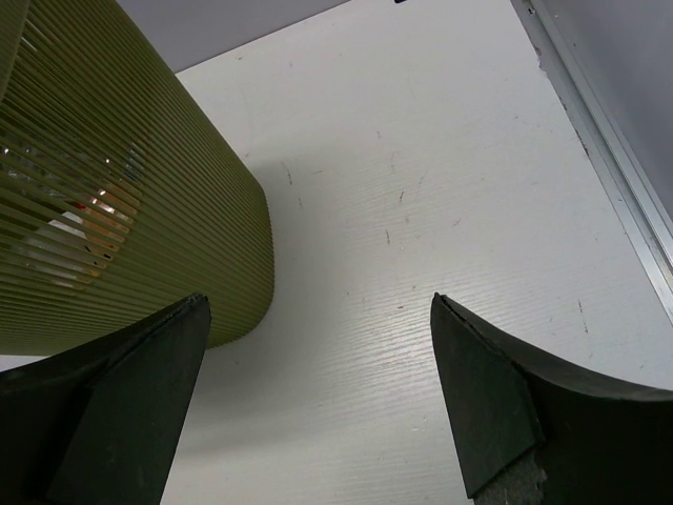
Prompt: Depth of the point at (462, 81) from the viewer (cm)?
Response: 42.4 cm

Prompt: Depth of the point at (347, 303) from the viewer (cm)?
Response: 38.1 cm

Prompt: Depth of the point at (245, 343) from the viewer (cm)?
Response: 39.9 cm

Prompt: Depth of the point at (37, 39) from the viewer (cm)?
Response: 17.6 cm

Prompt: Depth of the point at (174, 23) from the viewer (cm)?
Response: 50.4 cm

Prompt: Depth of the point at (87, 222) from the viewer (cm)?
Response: 20.8 cm

